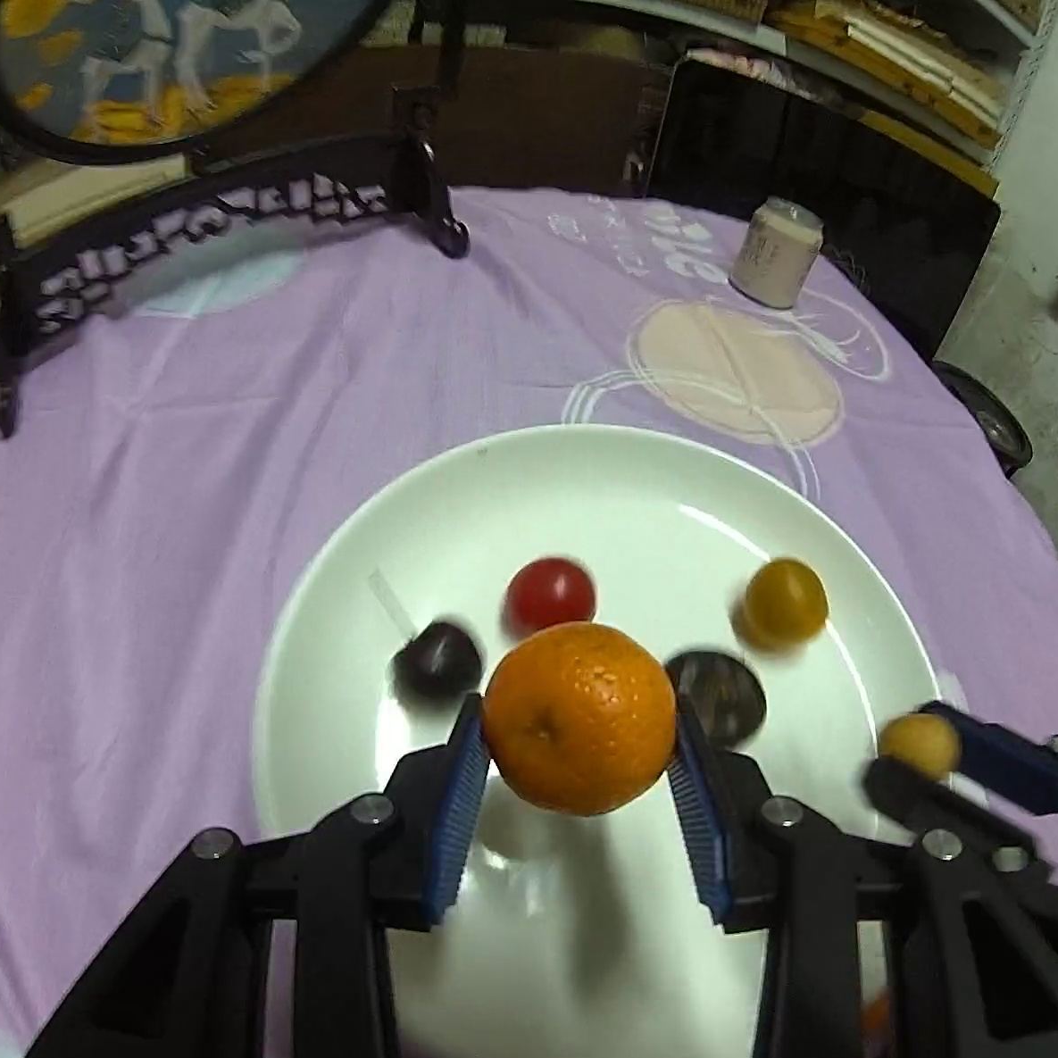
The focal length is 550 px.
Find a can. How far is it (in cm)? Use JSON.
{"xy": [780, 244], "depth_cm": 37.9}
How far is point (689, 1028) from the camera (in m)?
0.132
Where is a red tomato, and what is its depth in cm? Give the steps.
Location: (553, 590)
Edge pixels: (505, 602), (592, 583)
Apparent span = sqrt((592 - 505)^2 + (602 - 583)^2) = 89 px
True span ≈ 3.1 cm
Depth = focal length * true span / apparent span = 550 * 3.1 / 89 = 19.2 cm
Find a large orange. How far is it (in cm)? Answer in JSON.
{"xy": [577, 723], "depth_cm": 9.7}
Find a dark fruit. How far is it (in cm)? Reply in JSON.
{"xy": [720, 687], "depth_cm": 18.2}
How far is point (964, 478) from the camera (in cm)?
33.6
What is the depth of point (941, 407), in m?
0.387
